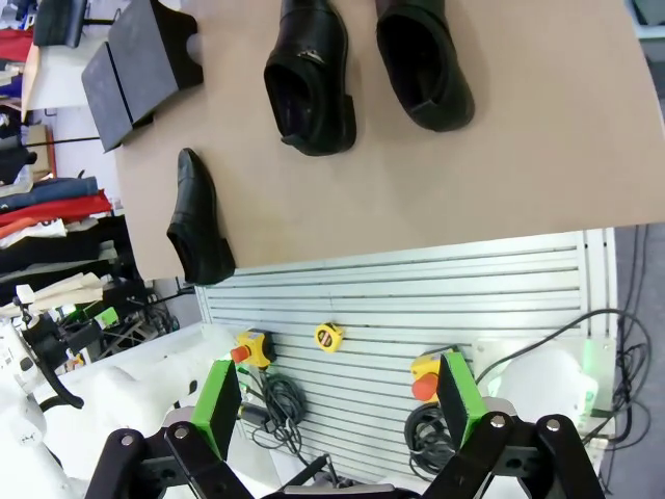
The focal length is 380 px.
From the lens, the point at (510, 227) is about 0.397 m away.
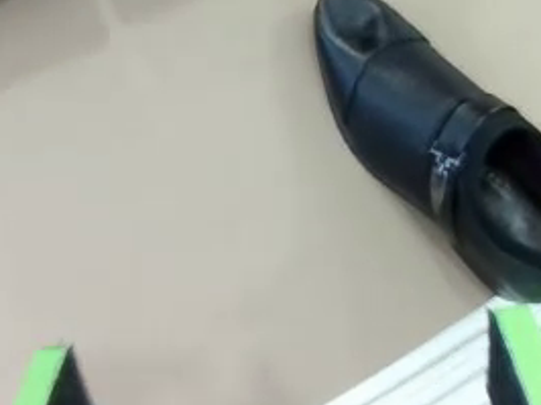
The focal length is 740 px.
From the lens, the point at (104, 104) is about 0.512 m away.
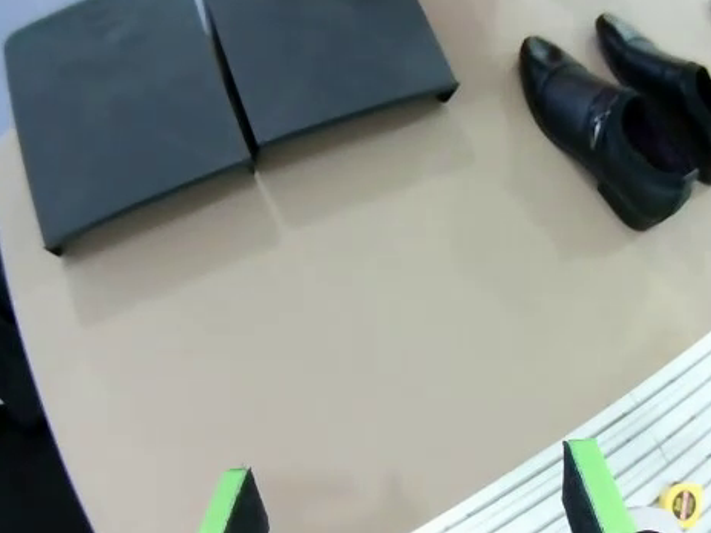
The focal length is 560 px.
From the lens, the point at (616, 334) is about 0.524 m away.
